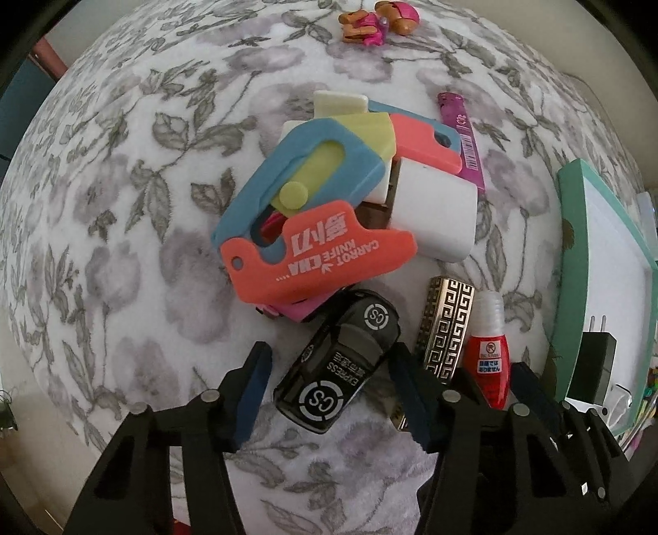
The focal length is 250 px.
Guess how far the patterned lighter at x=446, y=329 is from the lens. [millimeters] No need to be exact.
111 millimetres.

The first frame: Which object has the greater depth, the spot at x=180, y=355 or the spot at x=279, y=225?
The spot at x=180, y=355.

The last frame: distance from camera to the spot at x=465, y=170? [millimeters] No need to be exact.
122 millimetres.

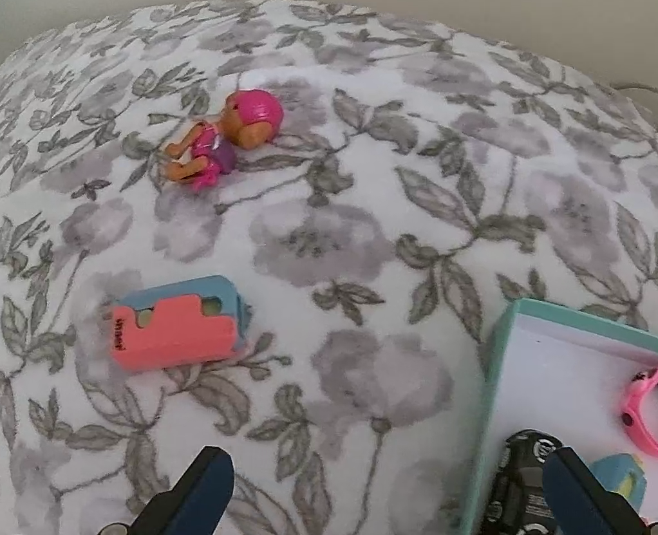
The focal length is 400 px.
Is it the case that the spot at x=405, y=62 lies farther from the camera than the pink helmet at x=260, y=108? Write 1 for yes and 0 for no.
1

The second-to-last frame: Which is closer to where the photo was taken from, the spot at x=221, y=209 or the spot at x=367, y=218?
The spot at x=367, y=218.

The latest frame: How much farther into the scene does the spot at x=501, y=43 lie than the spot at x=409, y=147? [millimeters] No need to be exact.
73 millimetres.

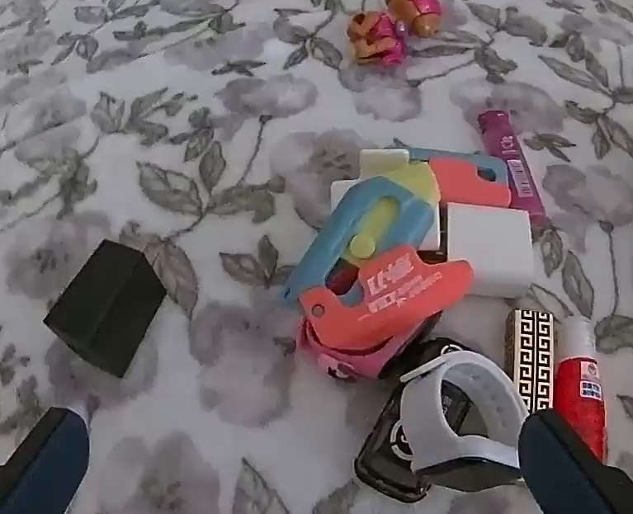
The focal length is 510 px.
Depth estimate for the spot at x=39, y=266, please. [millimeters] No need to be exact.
267 millimetres.

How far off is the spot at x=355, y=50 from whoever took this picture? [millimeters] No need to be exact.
329 millimetres.

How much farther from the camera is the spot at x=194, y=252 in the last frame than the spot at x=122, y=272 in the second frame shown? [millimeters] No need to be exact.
43 millimetres.

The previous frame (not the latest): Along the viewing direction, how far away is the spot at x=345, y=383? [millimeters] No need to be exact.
183 millimetres.

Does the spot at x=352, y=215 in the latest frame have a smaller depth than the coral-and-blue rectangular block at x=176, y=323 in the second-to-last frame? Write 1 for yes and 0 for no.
0

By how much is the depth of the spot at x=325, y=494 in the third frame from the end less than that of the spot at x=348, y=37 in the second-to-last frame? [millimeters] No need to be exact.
211 millimetres.

